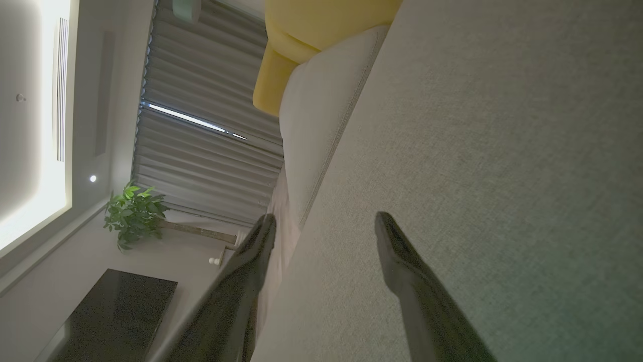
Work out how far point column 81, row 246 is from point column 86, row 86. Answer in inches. 69.7in
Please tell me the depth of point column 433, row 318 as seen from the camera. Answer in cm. 6.4cm
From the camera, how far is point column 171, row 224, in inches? 128.3in
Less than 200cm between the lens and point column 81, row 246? nope
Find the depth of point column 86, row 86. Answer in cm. 256.6cm
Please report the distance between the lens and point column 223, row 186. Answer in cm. 387.4cm
